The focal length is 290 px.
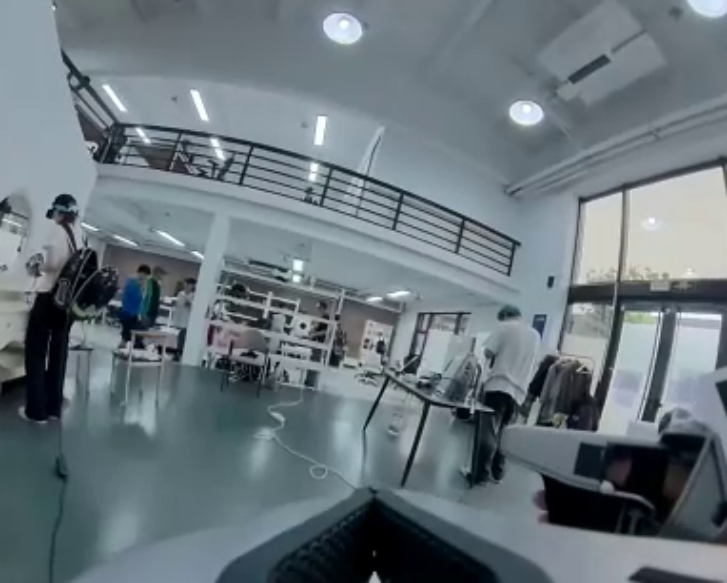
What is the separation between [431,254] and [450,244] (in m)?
0.694

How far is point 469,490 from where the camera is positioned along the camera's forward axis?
1983 millimetres

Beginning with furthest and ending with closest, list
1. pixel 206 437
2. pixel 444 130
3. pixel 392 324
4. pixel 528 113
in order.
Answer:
1. pixel 392 324
2. pixel 444 130
3. pixel 528 113
4. pixel 206 437

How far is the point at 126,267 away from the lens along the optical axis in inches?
306.18

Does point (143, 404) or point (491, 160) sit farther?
point (491, 160)

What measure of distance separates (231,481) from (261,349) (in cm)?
237.8

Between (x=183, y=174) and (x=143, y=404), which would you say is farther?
(x=183, y=174)

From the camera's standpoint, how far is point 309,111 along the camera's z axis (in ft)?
20.253

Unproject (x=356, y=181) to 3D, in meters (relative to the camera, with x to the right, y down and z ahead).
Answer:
(-0.129, -2.073, 5.408)

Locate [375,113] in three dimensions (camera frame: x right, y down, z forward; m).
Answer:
(0.210, -3.309, 5.072)

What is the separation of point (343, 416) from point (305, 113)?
6475mm

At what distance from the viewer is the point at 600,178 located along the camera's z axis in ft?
13.296

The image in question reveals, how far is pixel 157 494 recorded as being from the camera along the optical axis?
3.741 feet

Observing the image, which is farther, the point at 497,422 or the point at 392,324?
the point at 392,324

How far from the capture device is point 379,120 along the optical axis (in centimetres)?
505.8

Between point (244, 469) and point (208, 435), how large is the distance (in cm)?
59.7

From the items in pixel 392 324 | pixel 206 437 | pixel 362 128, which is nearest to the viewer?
pixel 206 437

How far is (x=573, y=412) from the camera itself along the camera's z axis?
124.78 inches

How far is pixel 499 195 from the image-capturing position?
18.406 feet

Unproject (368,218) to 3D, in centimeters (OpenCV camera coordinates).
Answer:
(8.0, -129.6, 509.9)

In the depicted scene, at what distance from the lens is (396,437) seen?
3067mm

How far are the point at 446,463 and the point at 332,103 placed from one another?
19.293 ft

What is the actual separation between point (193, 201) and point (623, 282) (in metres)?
6.615
